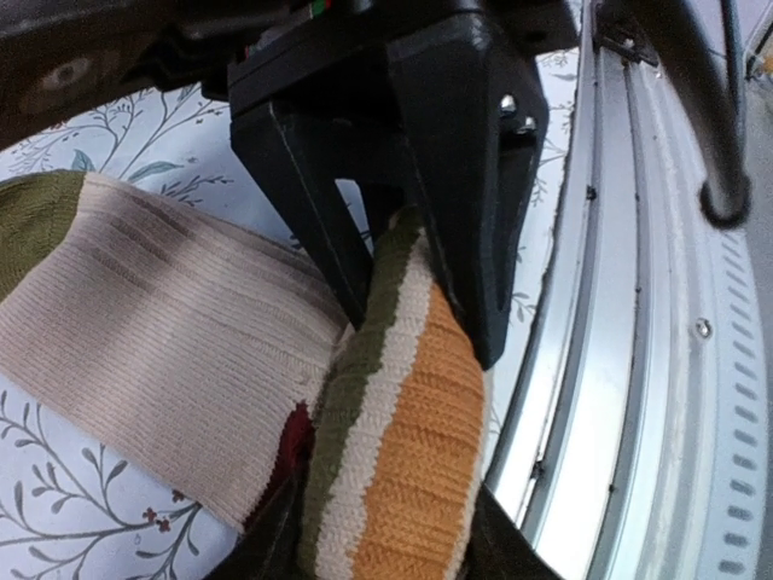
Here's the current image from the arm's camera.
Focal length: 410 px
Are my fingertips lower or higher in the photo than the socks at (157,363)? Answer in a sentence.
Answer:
In the photo, the fingertips appear lower than the socks at (157,363).
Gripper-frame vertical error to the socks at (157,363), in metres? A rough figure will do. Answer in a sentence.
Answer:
Go 0.02 m up.
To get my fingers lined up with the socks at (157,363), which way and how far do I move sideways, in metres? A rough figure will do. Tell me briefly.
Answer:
Roughly 0.07 m left for the socks at (157,363).
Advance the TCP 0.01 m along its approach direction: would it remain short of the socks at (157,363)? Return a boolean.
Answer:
True
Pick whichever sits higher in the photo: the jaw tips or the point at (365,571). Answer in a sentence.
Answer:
In the photo, the jaw tips appear higher than the point at (365,571).
